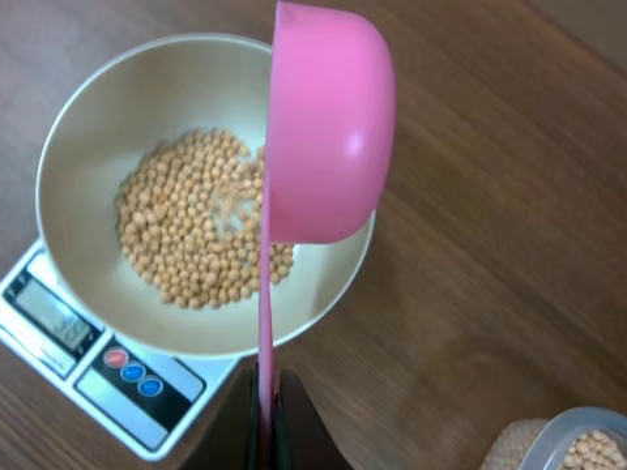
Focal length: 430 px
If I'm looking through this camera, how far away is the surface at (x=571, y=112)?
A. 0.39 m B. 0.80 m
Answer: A.
From the camera, how far is the scoop near (x=331, y=131)?
A. 0.10 m B. 0.18 m
Answer: A.
What's the camera depth reading for the surface at (x=244, y=362)?
A. 0.29 m B. 0.19 m
Answer: A.
What is the depth value of the surface at (x=195, y=192)?
A. 0.15 m B. 0.08 m C. 0.44 m D. 0.25 m
Answer: D.
What is the depth value of the surface at (x=135, y=213)?
A. 0.40 m B. 0.24 m
Answer: B.
Is the surface at (x=466, y=252) out past 0.6 m from the camera?
A. Yes B. No
Answer: B.
What depth would a depth sensor at the camera report for the surface at (x=59, y=345)?
A. 1.17 m B. 0.25 m C. 0.54 m
Answer: B.
